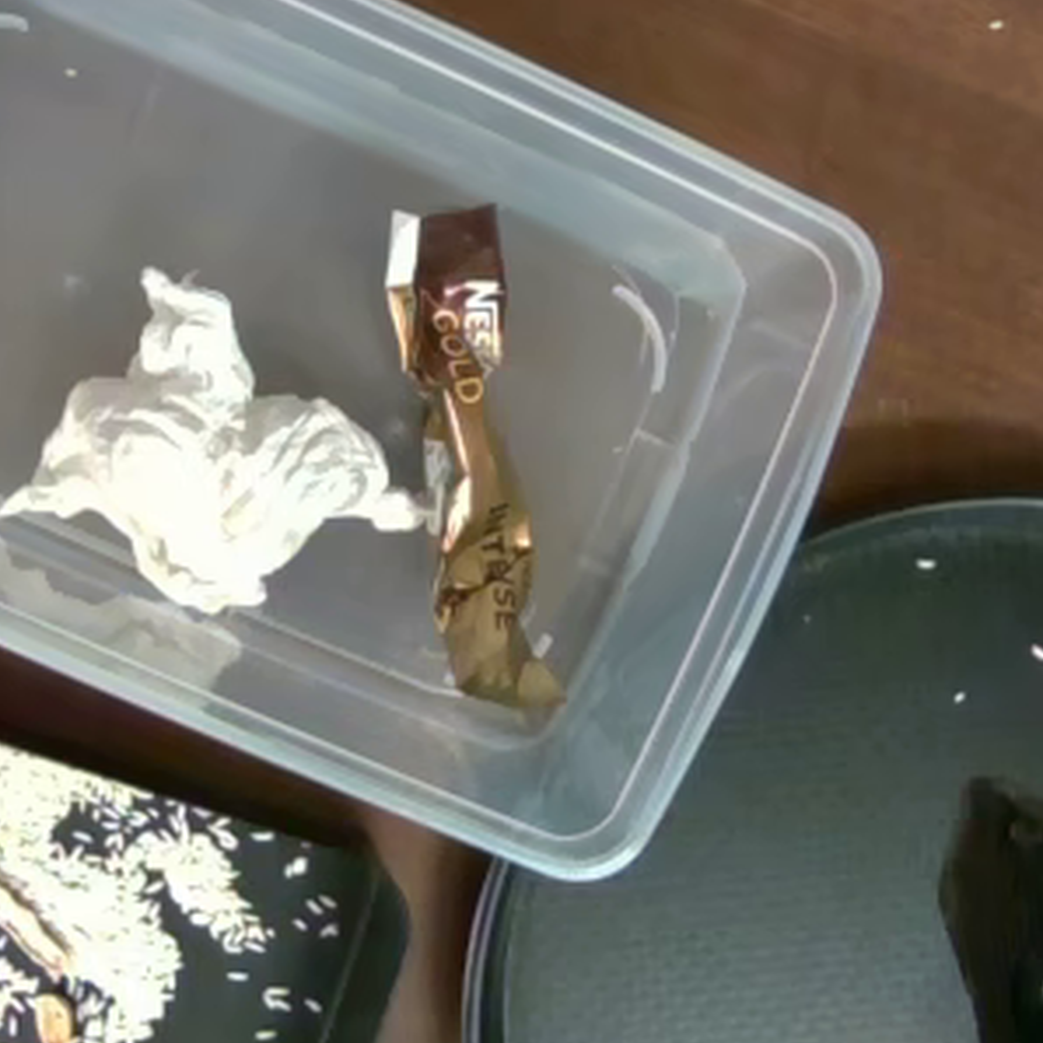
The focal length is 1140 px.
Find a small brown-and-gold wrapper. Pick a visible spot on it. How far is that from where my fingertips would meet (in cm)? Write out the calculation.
Where the fingertips would meet: pixel (391, 846), depth ≈ 9.5 cm
Small brown-and-gold wrapper: pixel (442, 285), depth ≈ 34.8 cm
Ahead = object depth − fingertip depth = 34.8 − 9.5 = 25.3 cm
Right of the fingertips ≈ 1.3 cm
Down from the fingertips ≈ -8.2 cm
Straight-line distance = √(ahead² + right² + down²) = √(25.3² + 1.3² + (-8.2)²) = 26.6 cm
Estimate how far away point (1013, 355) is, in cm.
39.8
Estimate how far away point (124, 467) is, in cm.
34.2
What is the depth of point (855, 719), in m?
0.39
